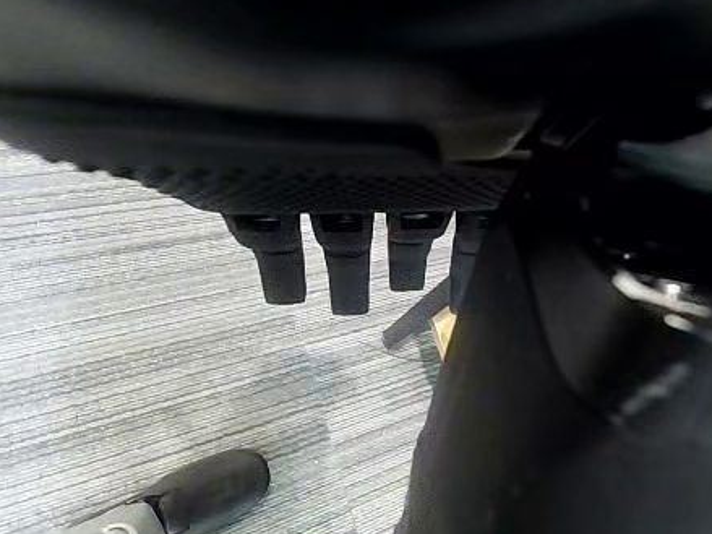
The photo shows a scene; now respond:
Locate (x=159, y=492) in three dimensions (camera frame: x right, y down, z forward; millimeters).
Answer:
(-185, 215, 495)

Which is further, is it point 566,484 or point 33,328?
point 33,328

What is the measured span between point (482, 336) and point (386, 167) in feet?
0.09

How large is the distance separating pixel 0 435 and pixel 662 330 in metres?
0.66

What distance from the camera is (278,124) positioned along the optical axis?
0.209ft

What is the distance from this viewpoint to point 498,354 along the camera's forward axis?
62 mm

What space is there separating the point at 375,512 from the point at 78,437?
1.099 feet

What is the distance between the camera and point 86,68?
60mm

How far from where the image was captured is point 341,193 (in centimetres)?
8.7

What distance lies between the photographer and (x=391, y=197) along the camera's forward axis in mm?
87

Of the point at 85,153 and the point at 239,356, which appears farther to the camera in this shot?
the point at 239,356

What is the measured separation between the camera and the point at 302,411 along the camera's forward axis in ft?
1.96

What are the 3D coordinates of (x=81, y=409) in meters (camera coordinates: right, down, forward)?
(-0.290, 0.152, 0.562)

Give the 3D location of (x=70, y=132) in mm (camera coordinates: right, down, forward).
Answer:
(-37, -18, 69)

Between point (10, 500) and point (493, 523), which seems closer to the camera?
point (493, 523)

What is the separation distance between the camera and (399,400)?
0.62 m

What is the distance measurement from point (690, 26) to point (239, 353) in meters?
0.59

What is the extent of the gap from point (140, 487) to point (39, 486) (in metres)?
0.10

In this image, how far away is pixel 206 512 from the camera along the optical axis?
49.5 cm

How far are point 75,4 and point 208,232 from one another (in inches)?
23.09

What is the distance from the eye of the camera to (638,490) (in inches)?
2.08
